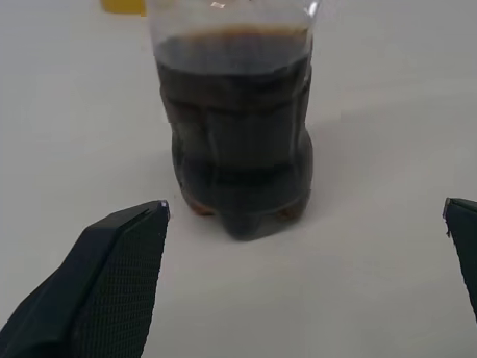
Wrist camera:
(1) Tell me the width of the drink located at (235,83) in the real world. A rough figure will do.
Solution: 5 cm
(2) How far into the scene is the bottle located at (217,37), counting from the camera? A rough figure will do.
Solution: 13 cm
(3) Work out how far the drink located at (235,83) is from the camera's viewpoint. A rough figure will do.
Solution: 14 cm
